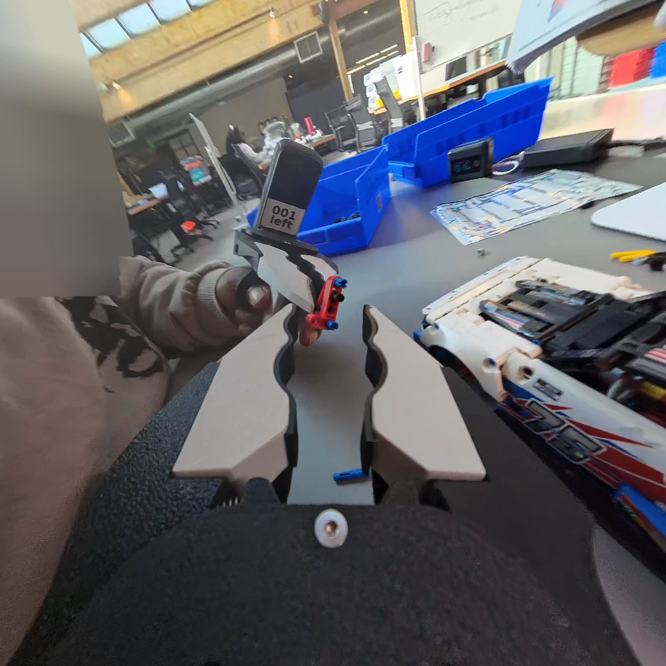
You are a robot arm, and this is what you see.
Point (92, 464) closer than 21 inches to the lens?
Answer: Yes
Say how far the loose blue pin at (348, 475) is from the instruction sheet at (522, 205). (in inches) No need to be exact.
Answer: 17
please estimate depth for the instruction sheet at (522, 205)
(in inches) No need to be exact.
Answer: 16
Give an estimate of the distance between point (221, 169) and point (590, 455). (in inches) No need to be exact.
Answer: 192
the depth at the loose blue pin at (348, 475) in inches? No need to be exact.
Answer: 7
